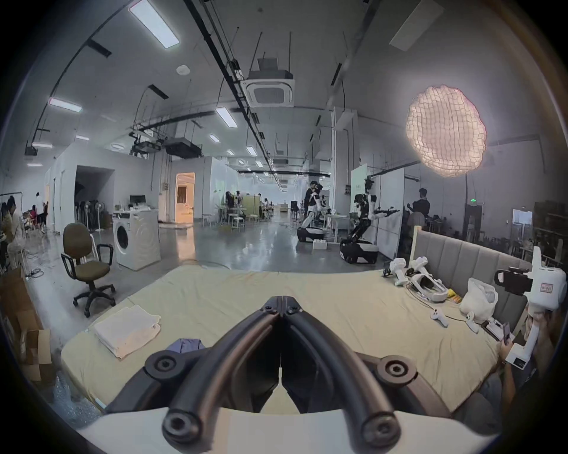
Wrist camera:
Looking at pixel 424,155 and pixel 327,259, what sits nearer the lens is pixel 424,155.
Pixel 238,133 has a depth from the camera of 6.6 metres.
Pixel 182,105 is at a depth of 4.7 metres.
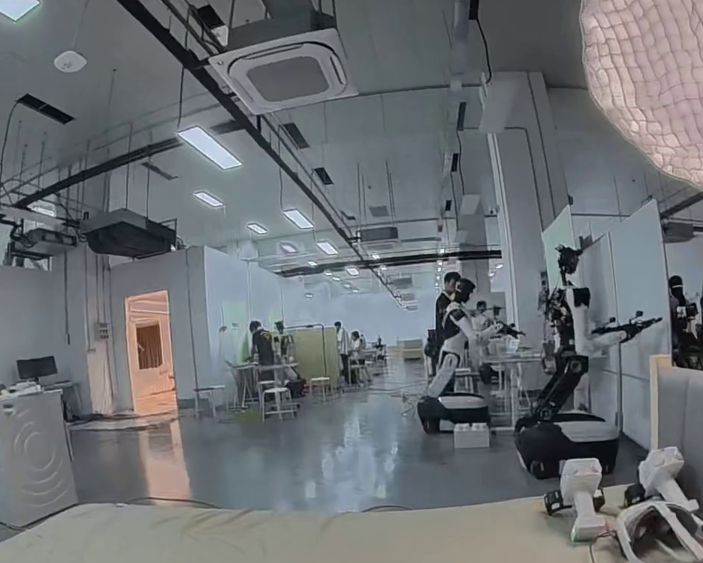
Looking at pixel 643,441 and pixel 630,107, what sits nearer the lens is pixel 630,107.
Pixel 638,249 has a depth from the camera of 2.7 metres.
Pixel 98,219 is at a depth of 6.4 metres.
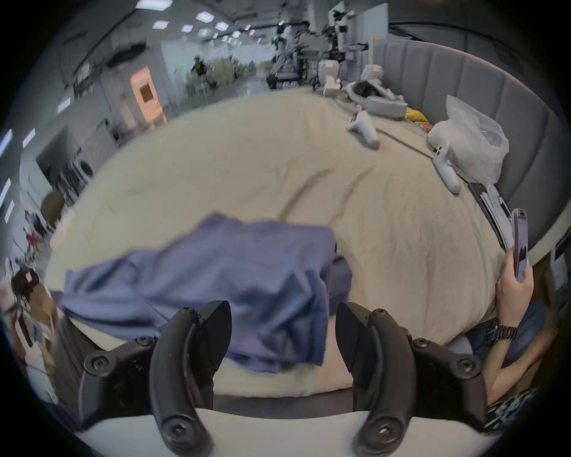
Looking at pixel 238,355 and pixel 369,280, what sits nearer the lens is pixel 238,355.
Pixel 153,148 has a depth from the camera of 0.5 metres.
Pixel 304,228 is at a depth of 0.2 metres.
